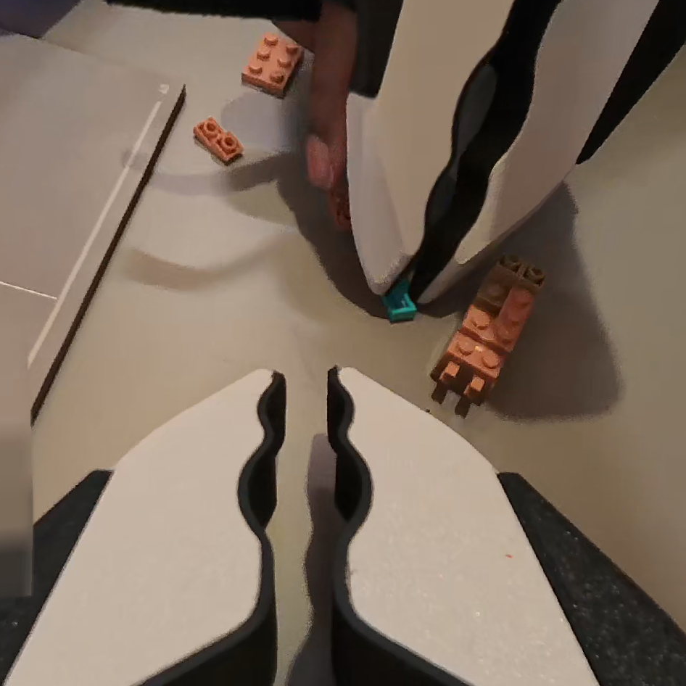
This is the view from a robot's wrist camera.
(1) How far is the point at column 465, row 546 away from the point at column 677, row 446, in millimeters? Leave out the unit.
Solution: 137
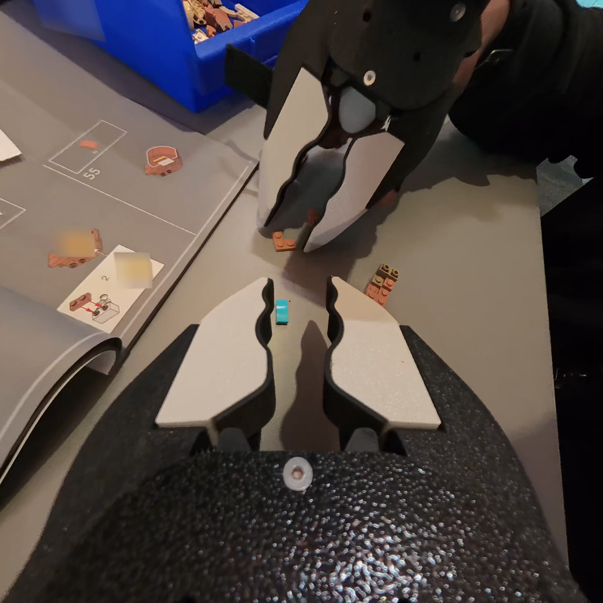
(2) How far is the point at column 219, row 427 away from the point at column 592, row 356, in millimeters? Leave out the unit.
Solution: 287
